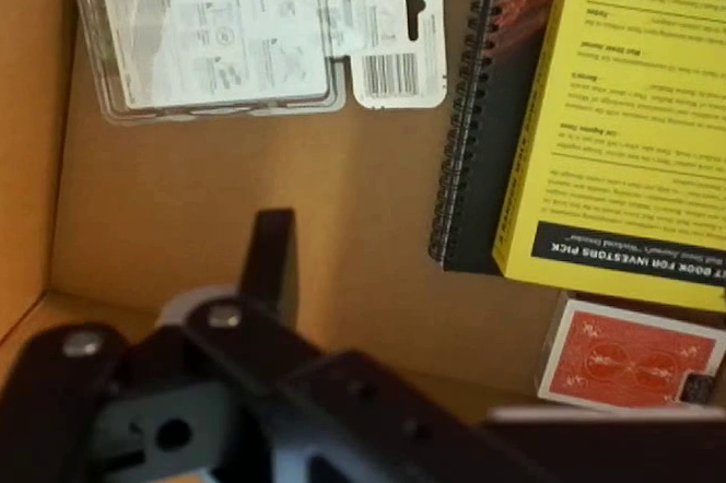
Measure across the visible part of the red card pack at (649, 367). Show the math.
Actual size ≈ 9.2 cm
Edge pixels: (550, 345), (712, 381)
Size in the image = √((712 − 550)² + (381 − 345)²) = 166 px
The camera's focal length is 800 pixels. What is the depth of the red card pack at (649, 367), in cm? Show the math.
Distance from the camera = focal length × actual size / size in the image = 800 × 9.2 / 166 = 44.3 cm
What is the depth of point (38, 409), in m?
0.09
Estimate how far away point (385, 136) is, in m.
0.42
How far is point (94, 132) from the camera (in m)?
0.43
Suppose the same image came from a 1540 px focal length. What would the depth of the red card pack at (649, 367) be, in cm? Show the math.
Distance from the camera = focal length × actual size / size in the image = 1540 × 9.2 / 166 = 85.3 cm
